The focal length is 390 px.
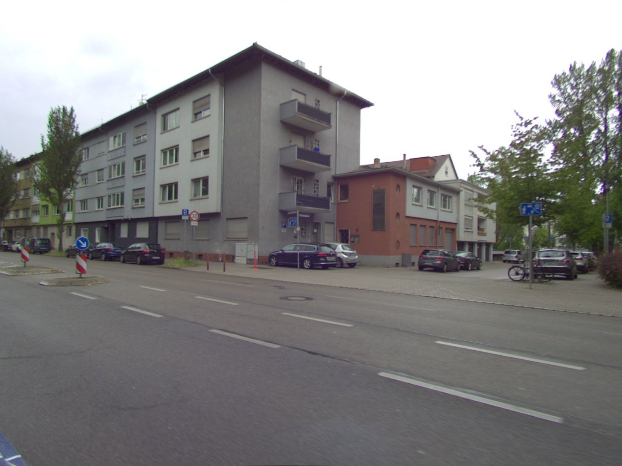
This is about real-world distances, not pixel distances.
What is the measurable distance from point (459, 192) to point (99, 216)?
3696 centimetres

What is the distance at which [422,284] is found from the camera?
15333mm

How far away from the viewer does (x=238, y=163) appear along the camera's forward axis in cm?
2593

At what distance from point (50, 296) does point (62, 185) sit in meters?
35.2

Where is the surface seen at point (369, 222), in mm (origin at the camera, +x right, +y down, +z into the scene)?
(4233, -752, 28569)

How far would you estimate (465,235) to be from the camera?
130 ft

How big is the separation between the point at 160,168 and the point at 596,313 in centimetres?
3055

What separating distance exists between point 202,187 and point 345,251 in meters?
11.9

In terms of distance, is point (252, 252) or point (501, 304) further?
point (252, 252)

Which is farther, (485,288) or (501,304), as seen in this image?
(485,288)

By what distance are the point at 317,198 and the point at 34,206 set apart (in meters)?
48.5

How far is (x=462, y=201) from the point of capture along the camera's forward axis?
38903 mm

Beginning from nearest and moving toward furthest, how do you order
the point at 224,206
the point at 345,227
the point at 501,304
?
the point at 501,304 → the point at 224,206 → the point at 345,227

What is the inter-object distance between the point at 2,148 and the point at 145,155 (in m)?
34.8

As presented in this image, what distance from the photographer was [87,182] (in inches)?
1699

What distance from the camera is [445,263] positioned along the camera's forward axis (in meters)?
25.4

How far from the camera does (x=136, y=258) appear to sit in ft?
82.5

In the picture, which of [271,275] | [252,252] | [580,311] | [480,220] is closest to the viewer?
[580,311]

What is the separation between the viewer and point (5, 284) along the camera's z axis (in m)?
11.9

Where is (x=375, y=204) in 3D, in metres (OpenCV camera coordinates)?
(4.62, -2.01, 28.05)

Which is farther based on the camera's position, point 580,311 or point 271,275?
point 271,275

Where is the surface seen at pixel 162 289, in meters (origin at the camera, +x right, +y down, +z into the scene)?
(-4.19, 1.55, 10.75)

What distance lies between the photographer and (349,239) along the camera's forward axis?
104 ft
